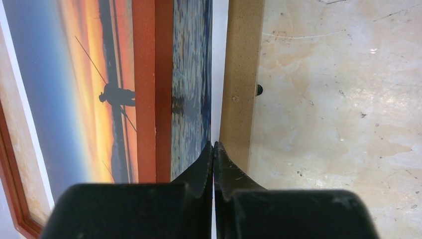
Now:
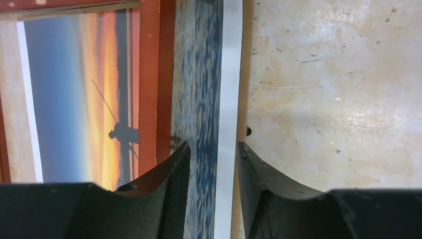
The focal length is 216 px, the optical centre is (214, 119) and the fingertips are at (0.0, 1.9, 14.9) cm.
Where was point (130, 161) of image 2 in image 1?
[123, 125]
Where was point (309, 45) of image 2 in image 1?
out of view
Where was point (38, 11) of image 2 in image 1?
out of view
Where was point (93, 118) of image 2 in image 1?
[81, 79]
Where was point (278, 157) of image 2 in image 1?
[290, 122]
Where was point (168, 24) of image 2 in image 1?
out of view
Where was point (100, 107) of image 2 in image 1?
[87, 66]
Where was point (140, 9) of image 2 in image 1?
out of view
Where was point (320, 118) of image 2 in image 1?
[344, 75]
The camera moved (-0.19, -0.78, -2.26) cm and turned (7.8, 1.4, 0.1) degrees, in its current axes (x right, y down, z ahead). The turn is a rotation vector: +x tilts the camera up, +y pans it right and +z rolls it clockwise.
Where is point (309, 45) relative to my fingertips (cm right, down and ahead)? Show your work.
Same point in image 1: out of view, so can't triangulate
Depth ≈ 14.6 cm
Right of the camera = (x − centre x) × depth / focal length = (309 − 214) × 14.6 / 216 = 6.4 cm
Down from the camera = (y − centre y) × depth / focal length = (45 − 119) × 14.6 / 216 = -5.0 cm
From the fingertips = (right, down, depth) − fingertips = (6.4, -5.0, 14.6) − (0.0, 1.9, 14.9) = (6.4, -6.9, -0.3) cm
Between the fingers? no
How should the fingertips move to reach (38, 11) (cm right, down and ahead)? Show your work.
Same point in image 1: out of view, so can't triangulate
Depth ≈ 23.9 cm
Right of the camera ≈ -19.8 cm
Down from the camera ≈ -12.1 cm
From the fingertips = (right, down, depth) − fingertips = (-19.8, -12.1, 23.9) − (0.0, 1.9, 14.9) = (-19.8, -14.0, 9.0) cm
Between the fingers? no
